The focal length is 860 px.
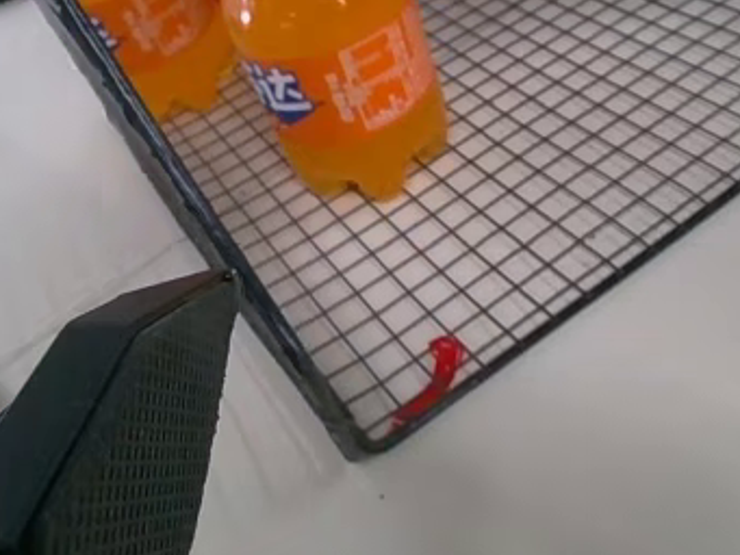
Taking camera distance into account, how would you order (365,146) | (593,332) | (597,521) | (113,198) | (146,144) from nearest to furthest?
(146,144)
(597,521)
(593,332)
(365,146)
(113,198)

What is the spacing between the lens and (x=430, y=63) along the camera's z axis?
29.2 centimetres

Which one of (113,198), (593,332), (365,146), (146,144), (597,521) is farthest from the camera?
(113,198)

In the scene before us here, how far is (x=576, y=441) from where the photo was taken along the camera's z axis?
21.7 centimetres

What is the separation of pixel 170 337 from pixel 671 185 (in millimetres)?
216

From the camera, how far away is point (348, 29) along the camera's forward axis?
26.1 centimetres

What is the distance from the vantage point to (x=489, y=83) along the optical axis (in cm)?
33.7

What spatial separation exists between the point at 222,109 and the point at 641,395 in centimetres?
23.7

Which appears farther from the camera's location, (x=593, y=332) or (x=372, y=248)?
(x=372, y=248)

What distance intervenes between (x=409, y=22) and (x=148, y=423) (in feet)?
0.72

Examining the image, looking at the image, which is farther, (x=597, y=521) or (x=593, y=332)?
(x=593, y=332)

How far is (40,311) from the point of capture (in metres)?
0.33

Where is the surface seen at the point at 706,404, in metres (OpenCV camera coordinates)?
(0.085, 0.032, 0.211)

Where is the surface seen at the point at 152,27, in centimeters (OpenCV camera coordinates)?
(-8.8, -10.3, 35.0)

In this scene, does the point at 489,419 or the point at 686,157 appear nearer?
the point at 489,419

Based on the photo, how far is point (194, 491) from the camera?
0.300 ft

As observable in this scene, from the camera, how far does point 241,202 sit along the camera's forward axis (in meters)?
0.34

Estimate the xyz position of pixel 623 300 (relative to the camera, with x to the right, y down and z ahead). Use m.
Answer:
(0.073, 0.007, 0.242)

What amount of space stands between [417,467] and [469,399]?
0.078 feet

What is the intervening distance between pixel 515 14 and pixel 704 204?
0.489ft

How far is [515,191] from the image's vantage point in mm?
289

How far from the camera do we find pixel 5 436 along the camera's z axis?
0.07m

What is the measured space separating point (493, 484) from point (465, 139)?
145 millimetres
